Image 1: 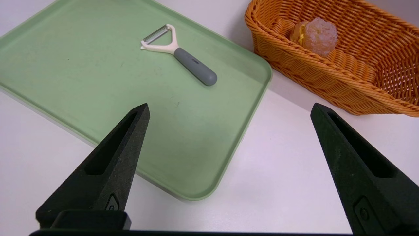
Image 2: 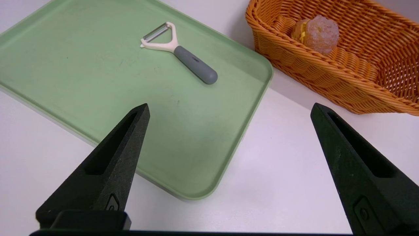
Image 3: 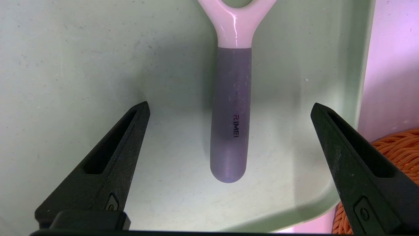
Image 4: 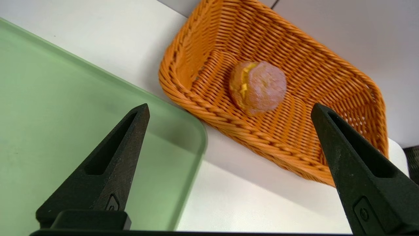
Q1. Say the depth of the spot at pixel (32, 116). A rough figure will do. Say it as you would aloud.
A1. Twenty-one centimetres

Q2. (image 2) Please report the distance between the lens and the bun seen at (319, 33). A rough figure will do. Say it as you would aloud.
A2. Thirty-four centimetres

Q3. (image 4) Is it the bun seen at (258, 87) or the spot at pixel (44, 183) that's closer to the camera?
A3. The spot at pixel (44, 183)

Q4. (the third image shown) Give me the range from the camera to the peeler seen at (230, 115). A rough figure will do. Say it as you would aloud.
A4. Ten centimetres

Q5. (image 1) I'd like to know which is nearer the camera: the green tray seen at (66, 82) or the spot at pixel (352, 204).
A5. The spot at pixel (352, 204)

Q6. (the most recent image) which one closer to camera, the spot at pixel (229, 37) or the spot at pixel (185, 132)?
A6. The spot at pixel (185, 132)

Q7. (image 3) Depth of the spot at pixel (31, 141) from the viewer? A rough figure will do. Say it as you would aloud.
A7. Eleven centimetres

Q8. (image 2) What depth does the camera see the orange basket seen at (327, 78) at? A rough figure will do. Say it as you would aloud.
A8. Thirty-two centimetres

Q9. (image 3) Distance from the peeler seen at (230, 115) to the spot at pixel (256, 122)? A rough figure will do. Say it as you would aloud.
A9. Three centimetres

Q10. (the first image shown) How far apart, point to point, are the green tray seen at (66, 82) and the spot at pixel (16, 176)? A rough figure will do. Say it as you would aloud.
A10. Fourteen centimetres

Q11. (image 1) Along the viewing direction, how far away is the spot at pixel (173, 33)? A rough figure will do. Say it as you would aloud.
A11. Thirty-seven centimetres

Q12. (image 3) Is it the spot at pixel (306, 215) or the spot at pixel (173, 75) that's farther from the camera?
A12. The spot at pixel (306, 215)

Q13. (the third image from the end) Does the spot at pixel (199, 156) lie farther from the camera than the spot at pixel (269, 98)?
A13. No

